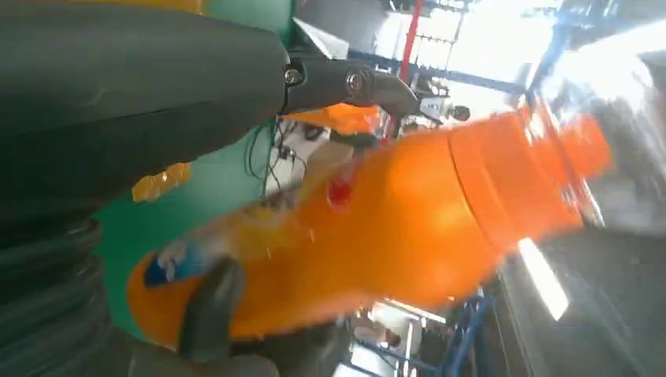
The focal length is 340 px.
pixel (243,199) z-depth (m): 0.900
